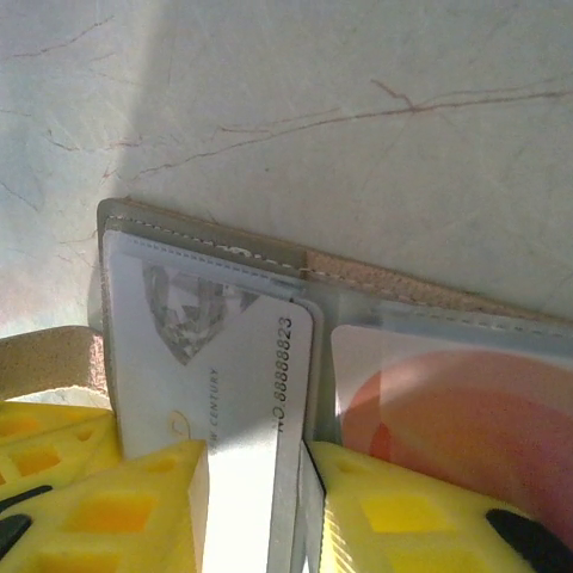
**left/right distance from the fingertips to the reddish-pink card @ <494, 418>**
1.5 in right

